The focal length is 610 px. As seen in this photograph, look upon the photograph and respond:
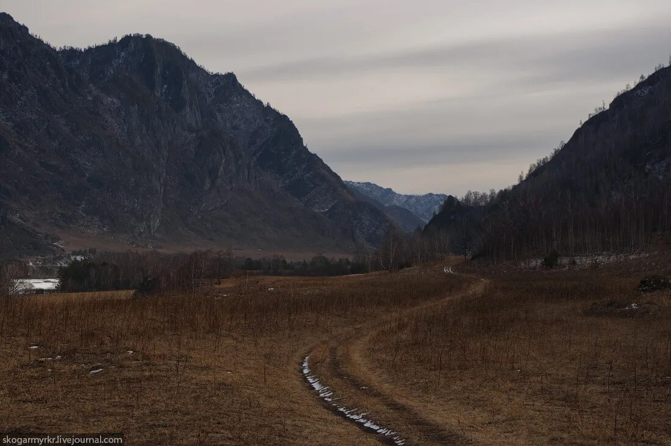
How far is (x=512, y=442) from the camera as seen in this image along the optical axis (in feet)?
55.7

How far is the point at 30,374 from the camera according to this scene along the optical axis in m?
21.2

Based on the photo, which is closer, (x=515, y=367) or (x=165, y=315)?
(x=515, y=367)

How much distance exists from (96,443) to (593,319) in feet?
112

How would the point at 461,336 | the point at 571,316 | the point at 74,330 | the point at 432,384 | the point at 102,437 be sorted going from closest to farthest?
the point at 102,437, the point at 432,384, the point at 74,330, the point at 461,336, the point at 571,316

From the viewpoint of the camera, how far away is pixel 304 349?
110 ft

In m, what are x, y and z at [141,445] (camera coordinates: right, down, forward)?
(-4.86, 5.57, 15.26)

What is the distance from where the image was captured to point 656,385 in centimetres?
2228

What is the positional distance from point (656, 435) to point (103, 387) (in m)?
17.2

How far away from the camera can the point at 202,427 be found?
1700 cm

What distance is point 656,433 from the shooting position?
17.2 m

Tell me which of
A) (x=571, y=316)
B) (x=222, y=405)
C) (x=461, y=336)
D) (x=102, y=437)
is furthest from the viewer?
(x=571, y=316)

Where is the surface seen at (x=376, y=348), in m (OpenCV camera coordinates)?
(2.19, 6.76, 32.97)

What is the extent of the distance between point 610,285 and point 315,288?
32959 millimetres

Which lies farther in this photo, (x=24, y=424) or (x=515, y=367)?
(x=515, y=367)

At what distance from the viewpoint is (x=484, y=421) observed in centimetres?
1905

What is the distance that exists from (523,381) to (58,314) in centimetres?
2416

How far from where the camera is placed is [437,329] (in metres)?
38.1

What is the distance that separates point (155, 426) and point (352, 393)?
8267 millimetres

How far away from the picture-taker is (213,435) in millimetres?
16359

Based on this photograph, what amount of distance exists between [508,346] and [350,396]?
40.3 ft

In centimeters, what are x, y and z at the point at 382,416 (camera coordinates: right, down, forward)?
(150, 621, 1959)

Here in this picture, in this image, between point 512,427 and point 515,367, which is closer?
point 512,427
